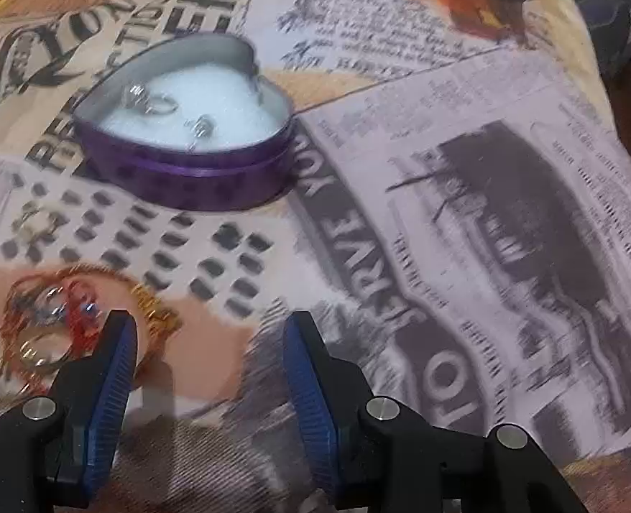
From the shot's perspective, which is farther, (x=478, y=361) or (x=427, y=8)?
(x=427, y=8)

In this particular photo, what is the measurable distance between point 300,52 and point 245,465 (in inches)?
9.05

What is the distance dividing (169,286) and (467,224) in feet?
0.427

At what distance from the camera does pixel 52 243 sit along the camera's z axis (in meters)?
0.163

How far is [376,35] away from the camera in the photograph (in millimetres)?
263

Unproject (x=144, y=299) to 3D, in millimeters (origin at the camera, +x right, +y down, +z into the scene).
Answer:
(-62, 17, 153)

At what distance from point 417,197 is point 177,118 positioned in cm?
11.3

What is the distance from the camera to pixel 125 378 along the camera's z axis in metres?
0.097

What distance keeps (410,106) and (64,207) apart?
18.5 cm

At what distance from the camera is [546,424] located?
141 millimetres

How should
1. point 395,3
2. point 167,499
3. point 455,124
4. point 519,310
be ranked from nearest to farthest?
point 167,499 < point 519,310 < point 455,124 < point 395,3

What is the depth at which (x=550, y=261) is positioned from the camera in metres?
0.183

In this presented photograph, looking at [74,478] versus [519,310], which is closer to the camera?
[74,478]

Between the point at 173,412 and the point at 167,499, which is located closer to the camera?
the point at 167,499

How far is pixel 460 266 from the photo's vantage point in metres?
0.182

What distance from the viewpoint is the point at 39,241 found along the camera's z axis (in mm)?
163

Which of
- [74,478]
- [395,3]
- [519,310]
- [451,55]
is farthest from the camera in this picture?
[395,3]

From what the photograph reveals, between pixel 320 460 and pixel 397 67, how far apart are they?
0.232 m

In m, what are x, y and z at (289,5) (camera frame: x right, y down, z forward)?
(-0.010, -0.173, 0.274)

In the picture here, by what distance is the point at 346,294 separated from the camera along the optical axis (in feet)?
0.559

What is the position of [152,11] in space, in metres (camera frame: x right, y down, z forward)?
(-0.104, -0.167, 0.254)

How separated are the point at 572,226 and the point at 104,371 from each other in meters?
0.206

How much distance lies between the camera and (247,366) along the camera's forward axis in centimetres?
14.7
